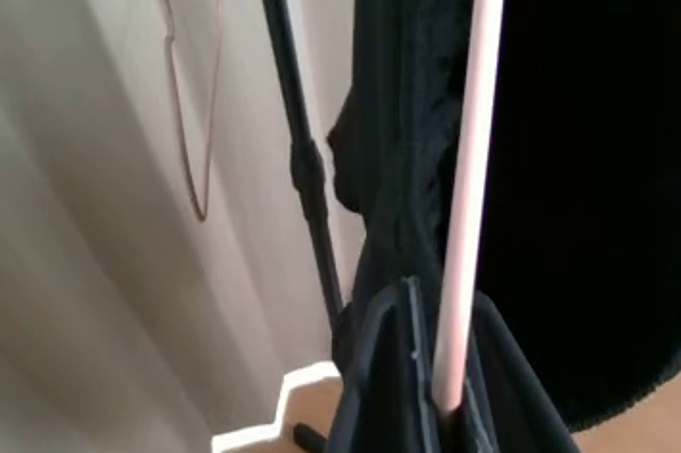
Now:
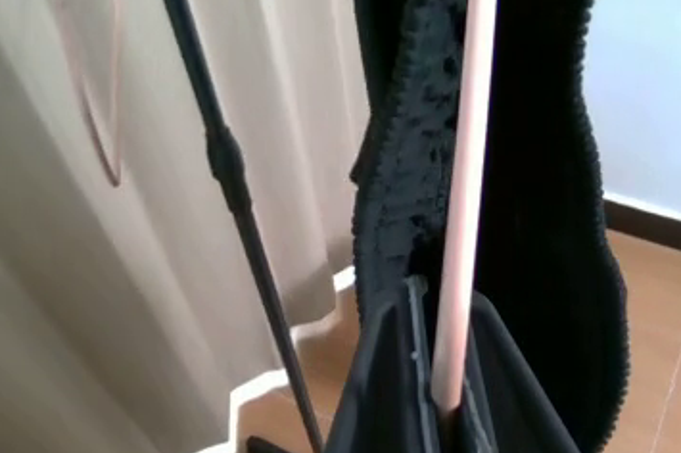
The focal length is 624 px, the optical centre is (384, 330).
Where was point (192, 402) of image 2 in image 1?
[242, 380]
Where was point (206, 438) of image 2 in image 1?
[253, 416]
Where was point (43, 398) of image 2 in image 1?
[106, 366]
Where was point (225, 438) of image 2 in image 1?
[271, 419]
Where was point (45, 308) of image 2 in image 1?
[118, 282]
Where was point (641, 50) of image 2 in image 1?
out of view
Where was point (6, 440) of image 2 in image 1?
[68, 401]
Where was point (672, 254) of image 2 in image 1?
out of view
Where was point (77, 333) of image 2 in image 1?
[145, 308]
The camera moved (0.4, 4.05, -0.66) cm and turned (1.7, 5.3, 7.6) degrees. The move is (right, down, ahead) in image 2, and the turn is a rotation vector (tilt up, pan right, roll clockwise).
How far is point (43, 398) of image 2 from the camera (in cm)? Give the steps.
Same point in image 1: (106, 366)
Lens distortion: small
Without the rotation = (106, 366) rotated by (-1.7, -5.3, -7.6) degrees = (42, 429)
Disparity in y = 429 - 398 = 31 px
Pixels from centre = 429 - 330 = 99 px
Depth = (focal length · move down - pixels from centre · move ahead) / disparity = (624 · 4.05 - 99 · (-0.66)) / 31 = (2527.2 - (-65.34)) / 31 = 2592.54 / 31 = 83.6 cm
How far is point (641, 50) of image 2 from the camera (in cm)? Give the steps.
Same point in image 1: out of view, so can't triangulate
Depth ≈ 125.8 cm
